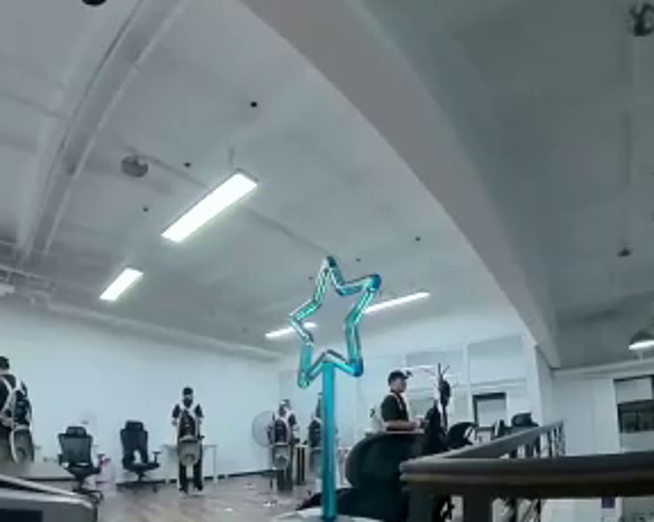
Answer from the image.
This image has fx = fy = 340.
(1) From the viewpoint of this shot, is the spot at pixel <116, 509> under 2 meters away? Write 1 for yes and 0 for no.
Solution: 0
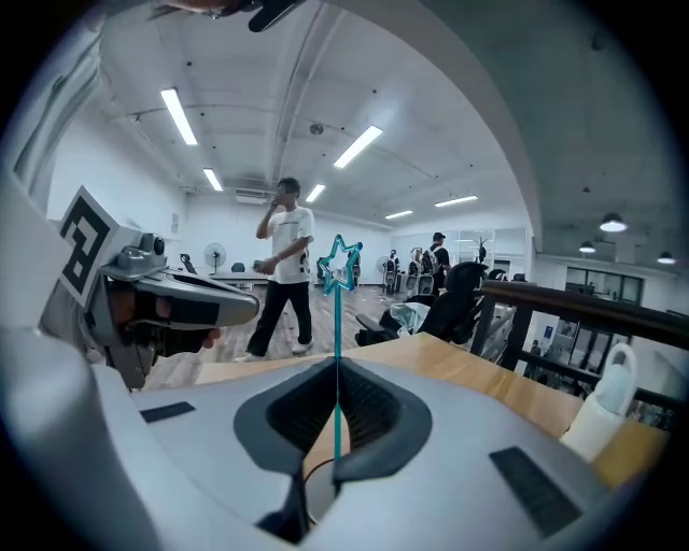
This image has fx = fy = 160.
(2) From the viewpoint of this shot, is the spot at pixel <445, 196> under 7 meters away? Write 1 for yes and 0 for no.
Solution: 1
